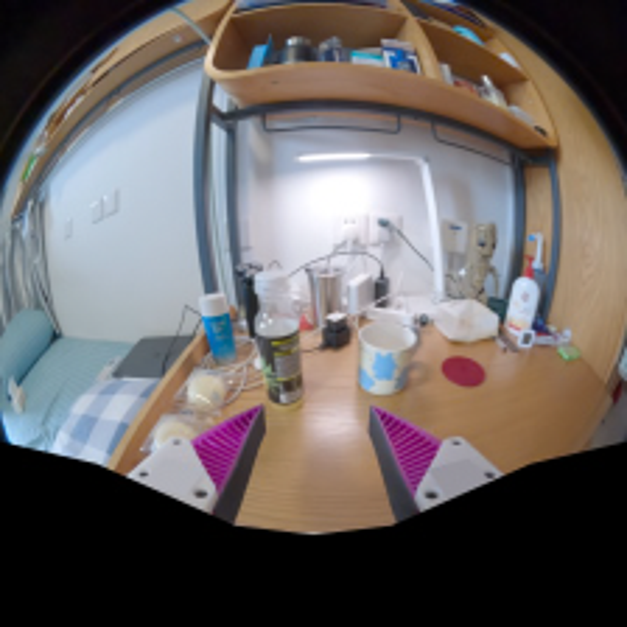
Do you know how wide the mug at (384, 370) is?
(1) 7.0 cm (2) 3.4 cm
(1) 7.0 cm
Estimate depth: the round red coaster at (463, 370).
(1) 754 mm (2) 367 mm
(2) 367 mm
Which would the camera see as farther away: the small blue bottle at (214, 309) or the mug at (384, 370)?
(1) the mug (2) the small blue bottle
(2) the small blue bottle
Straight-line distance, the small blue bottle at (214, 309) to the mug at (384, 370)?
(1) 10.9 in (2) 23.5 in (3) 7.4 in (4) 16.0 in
(1) 10.9 in
